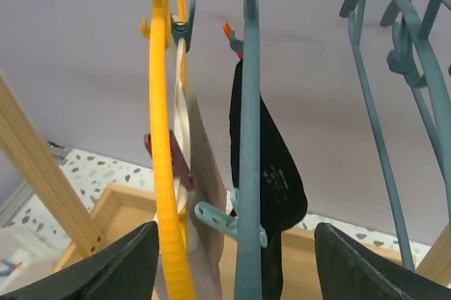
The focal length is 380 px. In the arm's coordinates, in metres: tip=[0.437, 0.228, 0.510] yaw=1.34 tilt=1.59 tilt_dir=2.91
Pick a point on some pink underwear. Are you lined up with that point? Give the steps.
Pink underwear: pixel (198, 238)
Where the gripper would land if it went straight down: (244, 296)
Gap right in the image ≈ -0.041 m
Gap up in the image ≈ 0.088 m
Image right, in the arm's axes = (cos(yaw), sin(yaw)) = (cos(1.34), sin(1.34)) = (0.229, 0.973)
Image up, in the arm's axes = (-sin(yaw), cos(yaw)) = (-0.973, 0.229)
Move = gap right · image right + gap up · image up = -0.041 · (0.229, 0.973) + 0.088 · (-0.973, 0.229) = (-0.095, -0.020) m
Goal = tip + move = (0.437, 0.228) + (-0.095, -0.020) = (0.342, 0.208) m
Length of the move = √((-0.095)² + (-0.020)²) = 0.097 m
Lined up (within 0.02 m)? 0.097 ≥ 0.02, so no
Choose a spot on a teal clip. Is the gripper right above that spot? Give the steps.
Teal clip: pixel (224, 223)
Where the gripper would land if it went straight down: (244, 296)
Gap right in the image ≈ -0.013 m
Gap up in the image ≈ 0.062 m
Image right, in the arm's axes = (cos(yaw), sin(yaw)) = (cos(1.34), sin(1.34)) = (0.229, 0.973)
Image up, in the arm's axes = (-sin(yaw), cos(yaw)) = (-0.973, 0.229)
Move = gap right · image right + gap up · image up = -0.013 · (0.229, 0.973) + 0.062 · (-0.973, 0.229) = (-0.063, 0.002) m
Goal = tip + move = (0.437, 0.228) + (-0.063, 0.002) = (0.374, 0.230) m
Length of the move = √((-0.063)² + 0.002²) = 0.063 m
Lined up (within 0.02 m)? 0.063 ≥ 0.02, so no
